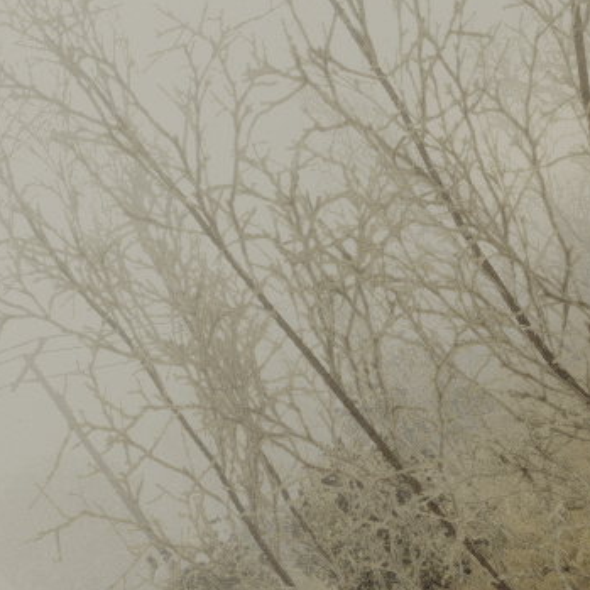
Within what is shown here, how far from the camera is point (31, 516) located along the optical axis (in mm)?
34725

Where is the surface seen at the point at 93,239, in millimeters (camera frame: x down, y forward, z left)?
(-1149, 11427, 4381)

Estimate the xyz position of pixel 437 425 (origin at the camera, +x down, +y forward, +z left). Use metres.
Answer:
(1.66, 6.82, -1.72)

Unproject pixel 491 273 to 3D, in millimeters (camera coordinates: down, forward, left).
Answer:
(-161, 5414, -1802)

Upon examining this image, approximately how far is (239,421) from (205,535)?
1.78 meters

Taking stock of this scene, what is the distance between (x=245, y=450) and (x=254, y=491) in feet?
2.20

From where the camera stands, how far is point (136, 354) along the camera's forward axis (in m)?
7.17

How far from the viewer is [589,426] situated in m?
5.39

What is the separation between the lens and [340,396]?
611 centimetres

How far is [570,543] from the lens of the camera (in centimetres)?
786

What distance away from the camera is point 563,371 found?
5.28m

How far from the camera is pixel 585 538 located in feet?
23.2

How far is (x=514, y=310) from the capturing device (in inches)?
211

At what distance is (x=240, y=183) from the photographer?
6734 millimetres

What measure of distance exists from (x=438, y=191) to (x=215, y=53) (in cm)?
359

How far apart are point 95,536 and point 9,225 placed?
3435 cm
